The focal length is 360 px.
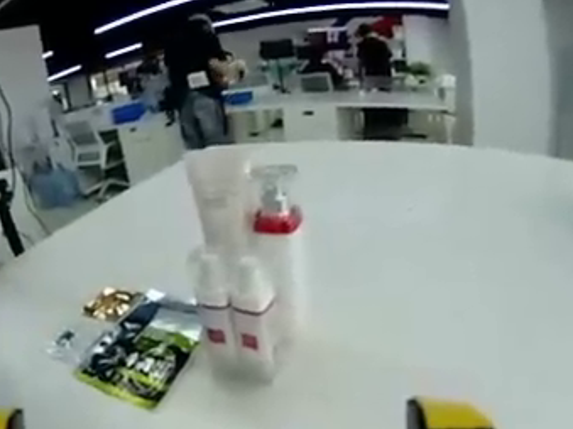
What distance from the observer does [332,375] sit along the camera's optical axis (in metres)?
0.286

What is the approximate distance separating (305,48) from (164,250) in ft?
15.498

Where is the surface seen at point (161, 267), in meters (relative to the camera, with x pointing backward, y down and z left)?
(-0.481, 0.075, 0.178)

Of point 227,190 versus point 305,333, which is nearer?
point 227,190

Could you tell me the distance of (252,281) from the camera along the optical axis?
25.0cm

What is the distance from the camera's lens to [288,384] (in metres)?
0.279

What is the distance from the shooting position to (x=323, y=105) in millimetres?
2350

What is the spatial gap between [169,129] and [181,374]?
8.971ft

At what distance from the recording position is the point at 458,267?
1.392 ft

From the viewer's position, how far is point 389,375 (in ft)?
0.915

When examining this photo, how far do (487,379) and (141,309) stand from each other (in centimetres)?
38.3

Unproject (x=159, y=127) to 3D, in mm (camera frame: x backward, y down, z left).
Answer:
(-2763, -746, 1025)

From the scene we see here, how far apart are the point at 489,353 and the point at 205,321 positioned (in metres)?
0.269

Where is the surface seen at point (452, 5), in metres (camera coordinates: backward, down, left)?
(-2.260, -1.668, -1.406)

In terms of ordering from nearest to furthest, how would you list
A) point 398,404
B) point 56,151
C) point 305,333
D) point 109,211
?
point 398,404
point 305,333
point 109,211
point 56,151

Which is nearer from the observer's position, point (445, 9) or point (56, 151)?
point (56, 151)

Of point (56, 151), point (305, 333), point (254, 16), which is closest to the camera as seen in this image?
point (305, 333)

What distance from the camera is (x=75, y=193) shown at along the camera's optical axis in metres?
3.190

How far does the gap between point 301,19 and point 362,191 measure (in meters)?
5.107

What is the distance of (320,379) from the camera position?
283 millimetres

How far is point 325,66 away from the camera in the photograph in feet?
13.870

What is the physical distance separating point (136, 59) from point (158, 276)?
198.63 inches

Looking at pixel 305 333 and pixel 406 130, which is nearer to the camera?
pixel 305 333
